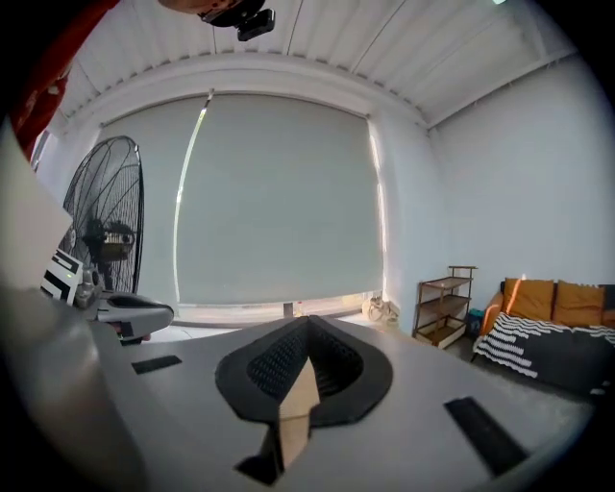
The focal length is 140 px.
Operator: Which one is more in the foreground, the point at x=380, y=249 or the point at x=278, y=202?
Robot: The point at x=278, y=202.
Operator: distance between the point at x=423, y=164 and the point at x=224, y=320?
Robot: Approximately 103.4 in.
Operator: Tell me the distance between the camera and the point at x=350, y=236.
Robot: Approximately 48.4 in.
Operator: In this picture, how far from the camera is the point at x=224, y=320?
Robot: Approximately 39.8 in.
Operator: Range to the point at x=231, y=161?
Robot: Approximately 37.5 in.
